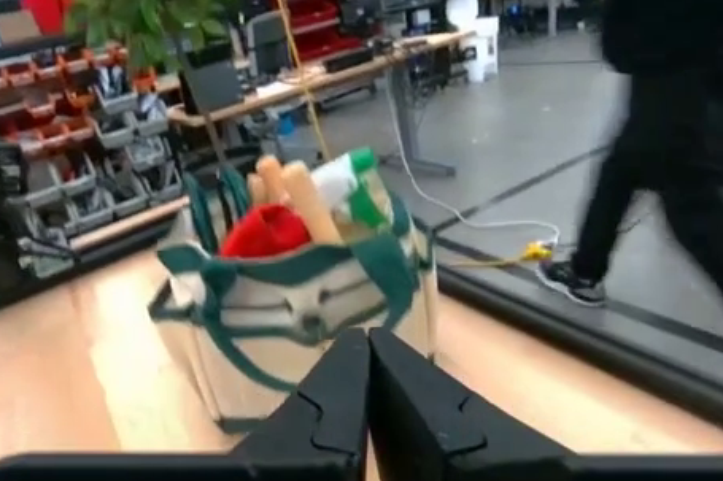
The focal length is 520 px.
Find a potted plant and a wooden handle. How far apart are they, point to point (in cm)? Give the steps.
Potted plant: at (148, 10), depth ≈ 56.4 cm
Wooden handle: at (304, 196), depth ≈ 31.7 cm
Gap across the image ≈ 29.4 cm
Depth gap = 56.4 - 31.7 = 24.7 cm
Distance = sqrt(gap across the image^2 + depth gap^2) = sqrt(29.4^2 + 24.7^2) = 38.4 cm
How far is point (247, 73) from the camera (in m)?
2.943
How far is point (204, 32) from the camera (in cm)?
64.9
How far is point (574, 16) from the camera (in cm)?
570.9
